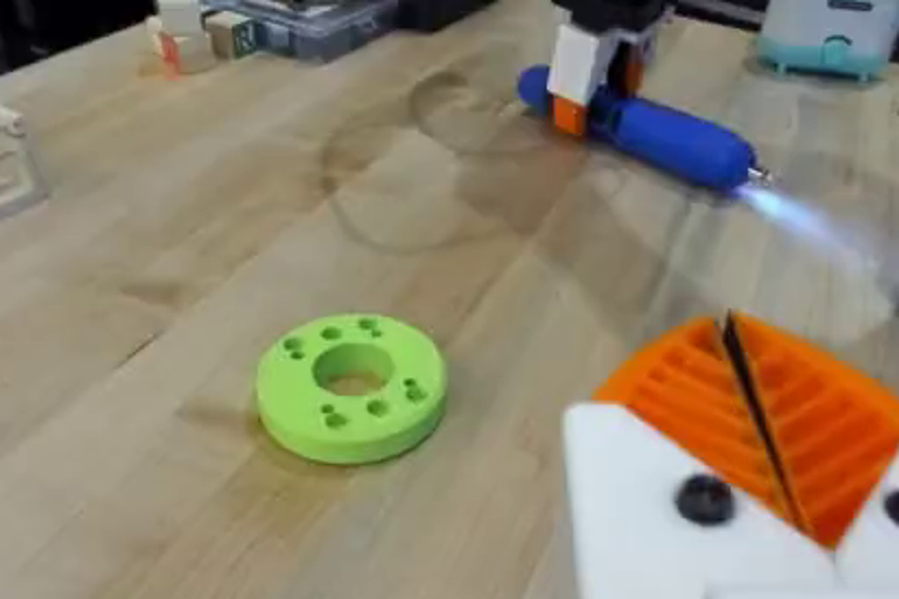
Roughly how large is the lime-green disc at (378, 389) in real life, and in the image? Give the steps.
True size ~ 8.4 cm
Edge pixels: (257, 389), (445, 389)
Size in the image = 445 - 257 = 188 px
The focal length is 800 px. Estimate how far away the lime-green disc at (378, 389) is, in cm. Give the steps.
Distance from the camera = focal length * true size / size in the image = 800 * 8.4 / 188 = 35.7 cm
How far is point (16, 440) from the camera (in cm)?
34.6
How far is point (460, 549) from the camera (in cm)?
32.5
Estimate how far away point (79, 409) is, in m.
0.363
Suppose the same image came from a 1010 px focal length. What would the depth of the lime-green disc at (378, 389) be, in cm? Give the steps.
Distance from the camera = focal length * true size / size in the image = 1010 * 8.4 / 188 = 45.1 cm
